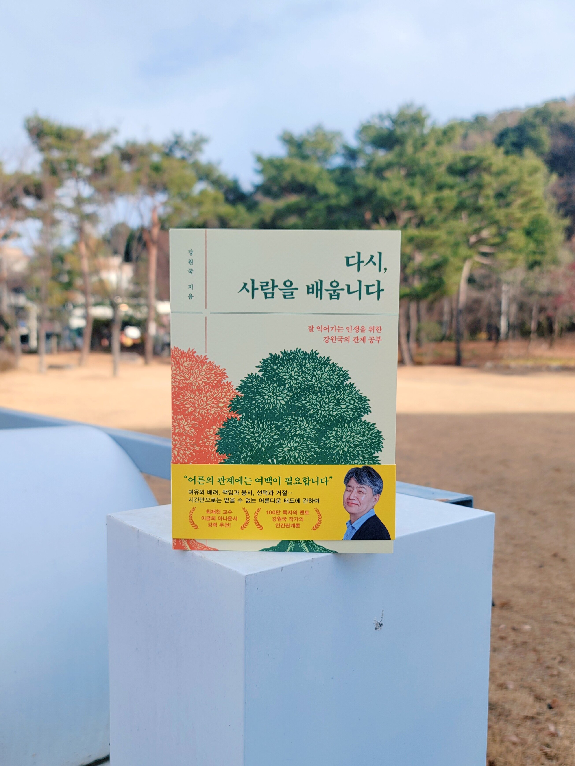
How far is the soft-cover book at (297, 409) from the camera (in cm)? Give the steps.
Opposite edges: (283, 230), (283, 551)
Physical size ≈ 21.2 cm
Size in the image = 551 − 230 = 321 px
Focal length ≈ 550 px
Distance = focal length × physical size ÷ size in the image = 550 × 21.2 ÷ 321 = 36.3 cm
